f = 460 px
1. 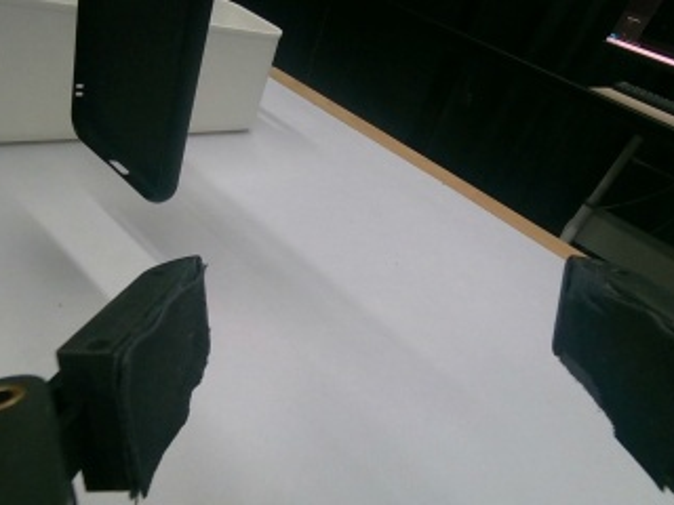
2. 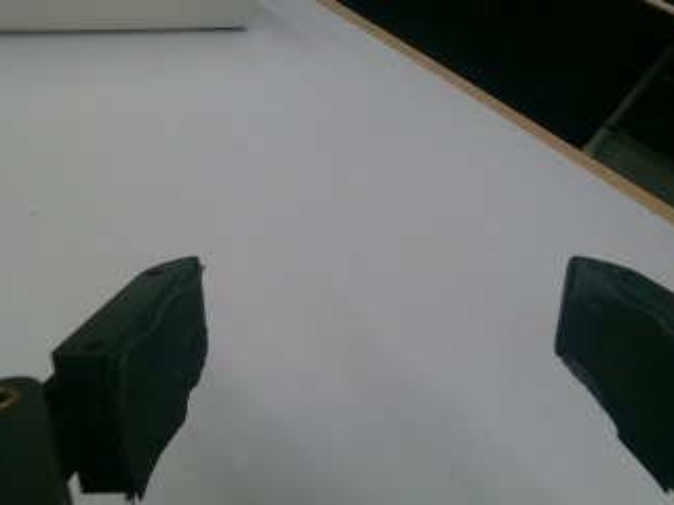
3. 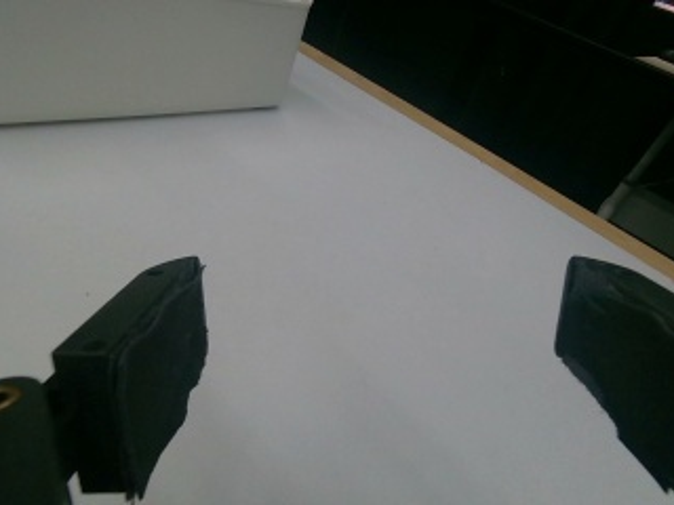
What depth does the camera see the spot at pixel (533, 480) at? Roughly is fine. 8 inches
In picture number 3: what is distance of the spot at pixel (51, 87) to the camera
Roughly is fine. 11 inches
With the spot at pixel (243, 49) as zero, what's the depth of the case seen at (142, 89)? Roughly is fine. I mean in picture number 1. -7 inches
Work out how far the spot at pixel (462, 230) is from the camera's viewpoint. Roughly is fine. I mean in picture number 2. 11 inches
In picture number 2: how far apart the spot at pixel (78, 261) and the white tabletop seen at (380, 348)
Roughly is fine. 5 inches
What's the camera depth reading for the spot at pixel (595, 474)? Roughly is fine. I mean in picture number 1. 9 inches
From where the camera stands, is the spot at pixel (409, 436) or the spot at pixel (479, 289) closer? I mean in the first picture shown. The spot at pixel (409, 436)
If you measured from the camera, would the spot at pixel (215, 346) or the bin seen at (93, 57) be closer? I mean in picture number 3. The spot at pixel (215, 346)
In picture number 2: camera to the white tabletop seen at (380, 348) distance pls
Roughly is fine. 8 inches
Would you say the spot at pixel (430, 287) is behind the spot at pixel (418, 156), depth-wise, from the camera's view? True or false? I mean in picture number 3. False
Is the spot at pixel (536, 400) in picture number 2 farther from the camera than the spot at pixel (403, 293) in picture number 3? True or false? False
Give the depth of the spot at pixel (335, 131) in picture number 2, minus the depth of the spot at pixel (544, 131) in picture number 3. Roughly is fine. -63 inches
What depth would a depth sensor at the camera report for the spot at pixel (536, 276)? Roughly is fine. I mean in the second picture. 10 inches
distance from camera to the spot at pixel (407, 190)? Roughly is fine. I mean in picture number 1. 18 inches
